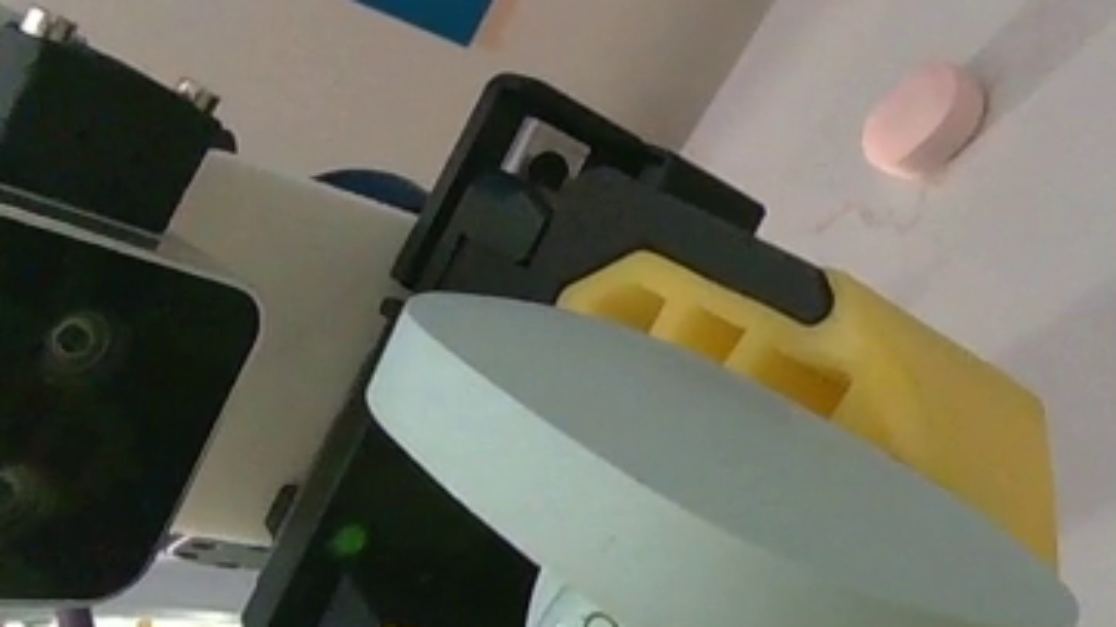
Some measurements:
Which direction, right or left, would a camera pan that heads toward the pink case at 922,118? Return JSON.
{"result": "right"}
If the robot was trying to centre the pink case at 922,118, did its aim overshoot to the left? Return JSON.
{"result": "yes"}
